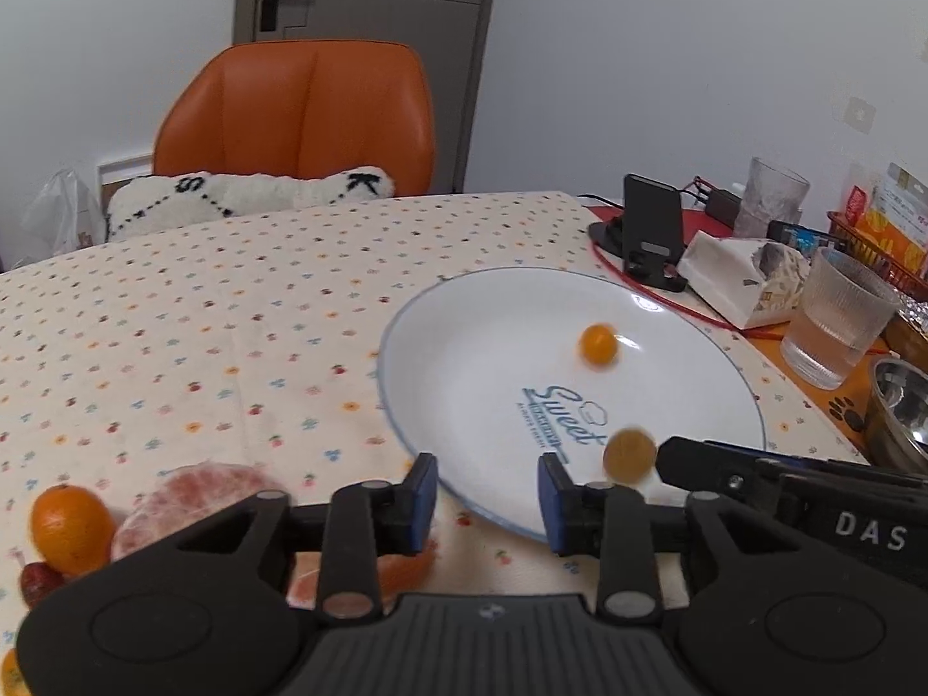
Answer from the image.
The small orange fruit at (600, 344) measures 0.026 meters across.
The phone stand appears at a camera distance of 0.424 meters.
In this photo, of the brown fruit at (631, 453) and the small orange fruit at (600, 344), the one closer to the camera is the brown fruit.
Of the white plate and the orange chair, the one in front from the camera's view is the white plate.
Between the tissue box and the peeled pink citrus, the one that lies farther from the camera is the tissue box.
